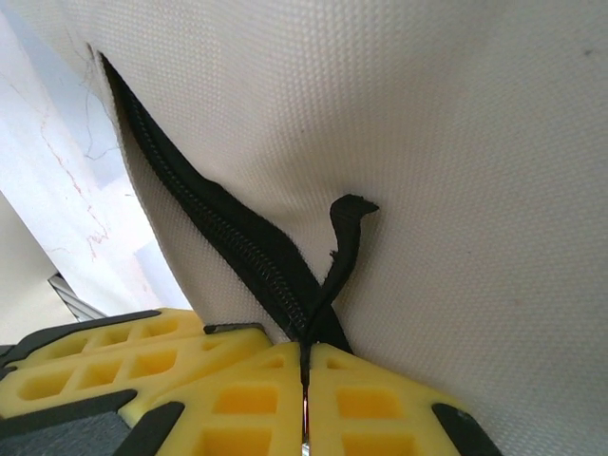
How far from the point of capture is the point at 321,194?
74 mm

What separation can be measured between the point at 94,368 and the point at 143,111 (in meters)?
0.062

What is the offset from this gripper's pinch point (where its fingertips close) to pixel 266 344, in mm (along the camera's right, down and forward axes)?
(-11, -3, 5)

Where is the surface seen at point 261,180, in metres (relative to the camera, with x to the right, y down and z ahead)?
(-0.008, -0.009, 0.075)

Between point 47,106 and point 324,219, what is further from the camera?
point 47,106

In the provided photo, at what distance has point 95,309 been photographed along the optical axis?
18.29 inches

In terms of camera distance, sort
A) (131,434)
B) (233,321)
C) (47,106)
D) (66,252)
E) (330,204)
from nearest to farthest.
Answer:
(131,434)
(330,204)
(233,321)
(47,106)
(66,252)

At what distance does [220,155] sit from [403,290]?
0.046 m

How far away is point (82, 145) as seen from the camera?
22.4cm

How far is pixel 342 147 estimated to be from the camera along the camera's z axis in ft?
0.216

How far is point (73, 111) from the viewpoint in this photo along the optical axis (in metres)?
0.206

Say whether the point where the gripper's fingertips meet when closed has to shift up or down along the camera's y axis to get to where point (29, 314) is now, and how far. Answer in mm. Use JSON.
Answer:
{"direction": "down", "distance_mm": 90}

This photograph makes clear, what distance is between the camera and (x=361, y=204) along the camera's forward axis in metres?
0.071

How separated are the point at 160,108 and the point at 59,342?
0.241ft

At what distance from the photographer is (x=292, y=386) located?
0.069 m

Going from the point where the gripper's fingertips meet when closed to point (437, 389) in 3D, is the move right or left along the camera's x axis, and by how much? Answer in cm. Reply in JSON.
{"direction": "right", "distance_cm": 2.7}

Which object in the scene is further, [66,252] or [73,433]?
[66,252]

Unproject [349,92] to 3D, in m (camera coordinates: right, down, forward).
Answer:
(0.008, -0.021, 0.058)

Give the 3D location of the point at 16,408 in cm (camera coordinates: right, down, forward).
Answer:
(-5.8, 3.7, 7.6)

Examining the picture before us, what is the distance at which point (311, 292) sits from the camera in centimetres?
9.0

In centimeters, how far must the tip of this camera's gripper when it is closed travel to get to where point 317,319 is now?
1.5

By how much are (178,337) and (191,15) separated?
7.7 centimetres

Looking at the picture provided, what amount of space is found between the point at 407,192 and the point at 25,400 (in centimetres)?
9.3

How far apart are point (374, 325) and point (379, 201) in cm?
2.8

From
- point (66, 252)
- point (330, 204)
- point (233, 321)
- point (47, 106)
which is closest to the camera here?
point (330, 204)

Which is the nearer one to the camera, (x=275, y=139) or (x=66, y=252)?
(x=275, y=139)

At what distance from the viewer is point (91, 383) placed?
0.282 feet
